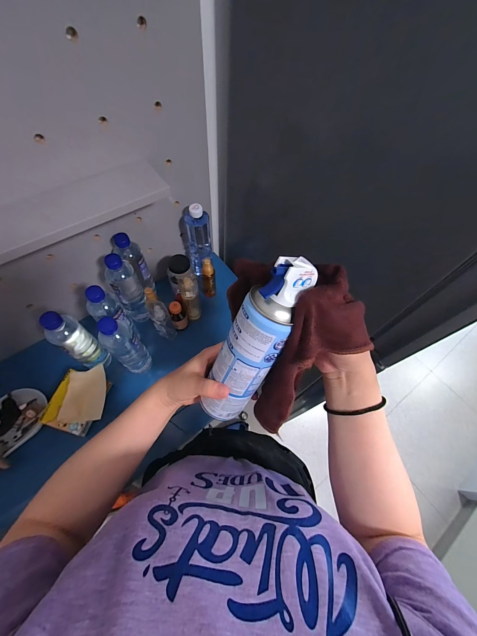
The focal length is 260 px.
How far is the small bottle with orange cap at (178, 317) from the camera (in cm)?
68.5
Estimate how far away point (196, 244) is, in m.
0.68
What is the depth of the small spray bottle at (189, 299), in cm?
66.2
